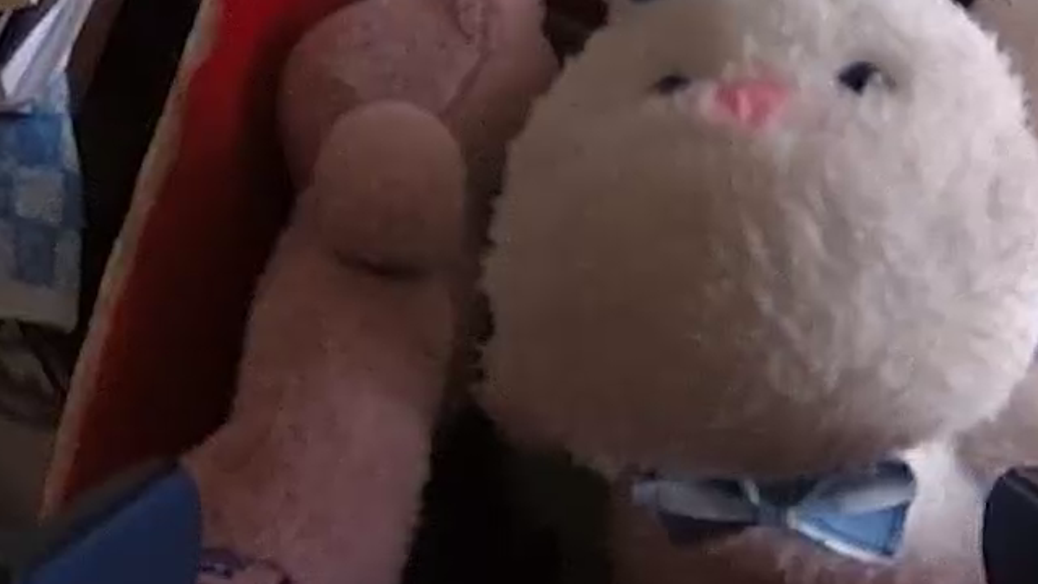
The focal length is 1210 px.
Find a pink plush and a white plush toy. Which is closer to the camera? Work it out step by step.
Pink plush: at (406, 93), depth ≈ 22.8 cm
White plush toy: at (776, 224), depth ≈ 13.3 cm
Compare the depths: 13.3 < 22.8
Closer: white plush toy
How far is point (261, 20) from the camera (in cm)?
24.7
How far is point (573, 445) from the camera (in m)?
0.154
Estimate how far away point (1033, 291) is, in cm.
14.4
